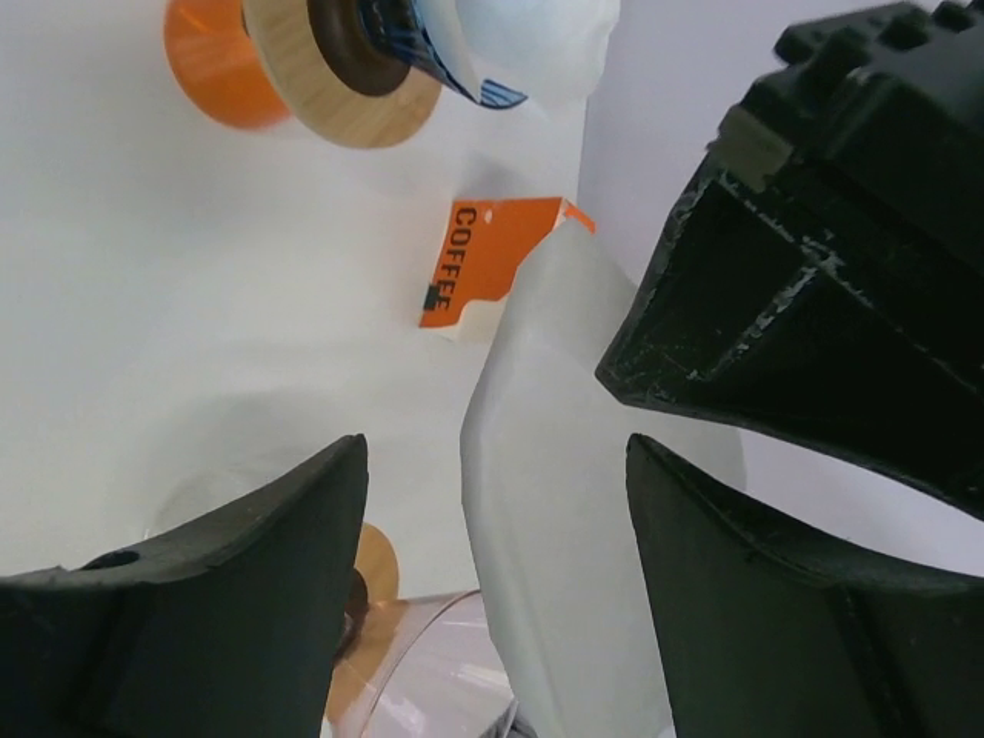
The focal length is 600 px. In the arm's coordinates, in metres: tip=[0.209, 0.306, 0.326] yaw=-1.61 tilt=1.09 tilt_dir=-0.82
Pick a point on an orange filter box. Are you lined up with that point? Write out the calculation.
Orange filter box: at (494, 234)
Spot straight below the gripper: (55, 337)
Error right in the picture ≈ 0.311 m
Error up in the picture ≈ 0.055 m
Picture right, in the arm's axes = (cos(yaw), sin(yaw)) = (cos(-1.61), sin(-1.61)) = (-0.039, -0.999)
Picture up, in the arm's axes = (-sin(yaw), cos(yaw)) = (0.999, -0.039)
Move = error right · picture right + error up · picture up = 0.311 · (-0.039, -0.999) + 0.055 · (0.999, -0.039) = (0.043, -0.313) m
Goal = tip + move = (0.209, 0.306) + (0.043, -0.313) = (0.252, -0.007) m
Length of the move = √(0.043² + (-0.313)²) = 0.316 m
Lined up (within 0.02 m)? 0.316 ≥ 0.02, so no
